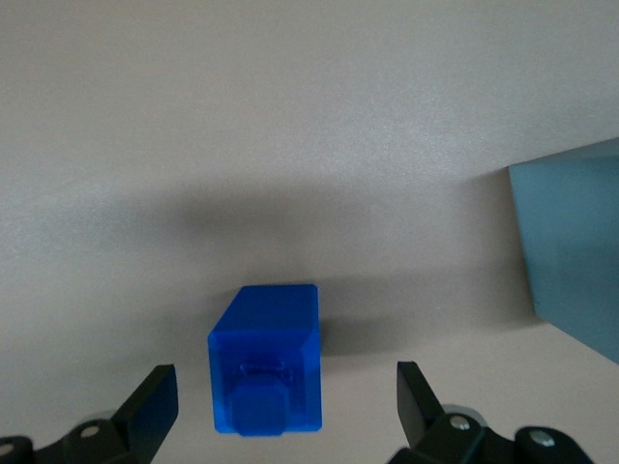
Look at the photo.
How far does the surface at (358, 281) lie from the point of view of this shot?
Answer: 8.6 inches
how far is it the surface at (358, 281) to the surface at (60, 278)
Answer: 7.0 inches
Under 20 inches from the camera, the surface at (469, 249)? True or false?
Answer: true
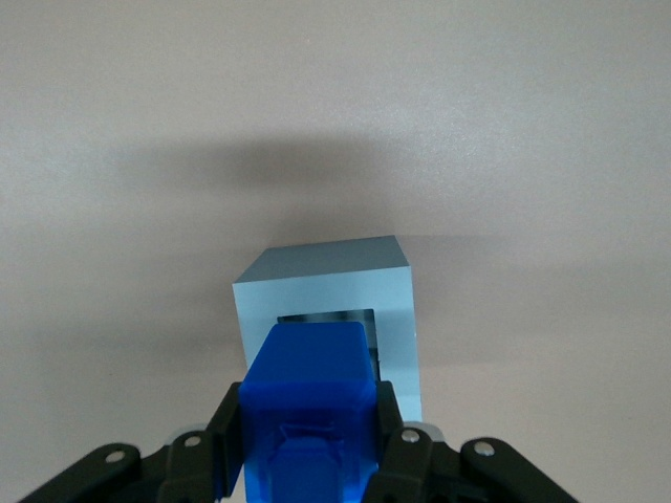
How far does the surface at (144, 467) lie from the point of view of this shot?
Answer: 4.0 inches
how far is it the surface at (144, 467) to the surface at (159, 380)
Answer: 9.0 inches
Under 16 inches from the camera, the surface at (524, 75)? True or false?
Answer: true
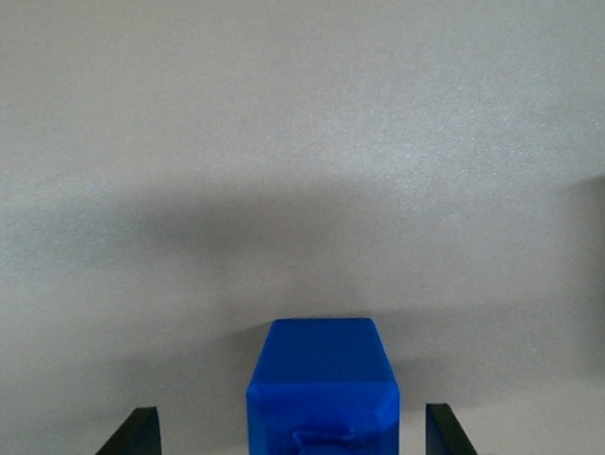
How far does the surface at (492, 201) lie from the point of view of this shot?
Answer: 7.6 inches
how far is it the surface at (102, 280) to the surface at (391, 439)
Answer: 5.7 inches
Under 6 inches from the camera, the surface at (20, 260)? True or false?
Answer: false
